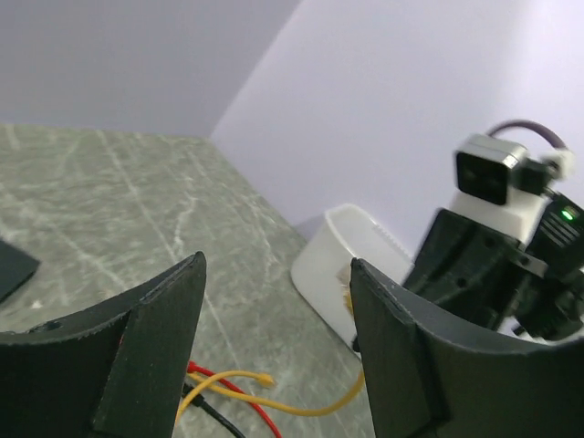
the spot at pixel (x=83, y=305) z distance from camera:
38.3 cm
Distance (the spot at pixel (x=83, y=305), the spot at pixel (x=420, y=340)):
40.5 cm
depth to the spot at pixel (x=40, y=100):
52.6 cm
the spot at pixel (x=381, y=376) observed depth:
10.0 cm
camera-nearest of the spot at pixel (x=420, y=340) and the spot at pixel (x=179, y=78):
the spot at pixel (x=420, y=340)
distance camera to the spot at pixel (x=151, y=142):
73.8 cm
depth at the spot at pixel (x=468, y=345):
6.3 cm
